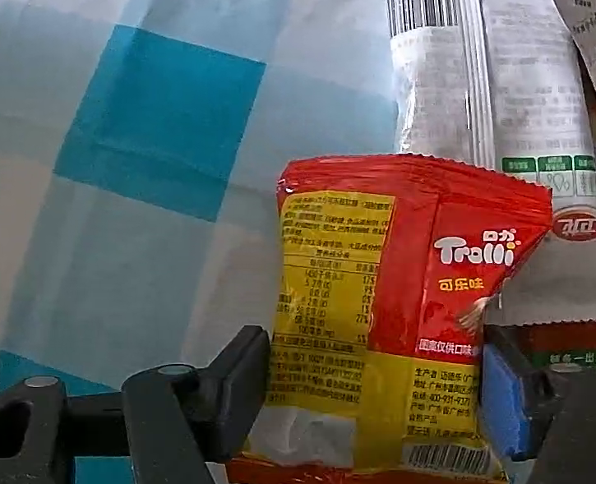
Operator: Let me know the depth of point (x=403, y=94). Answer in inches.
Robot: I'd estimate 7.2 inches.
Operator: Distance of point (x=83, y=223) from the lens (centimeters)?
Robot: Around 18.2 centimeters.
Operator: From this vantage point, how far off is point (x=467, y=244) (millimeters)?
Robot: 138 millimeters or so.
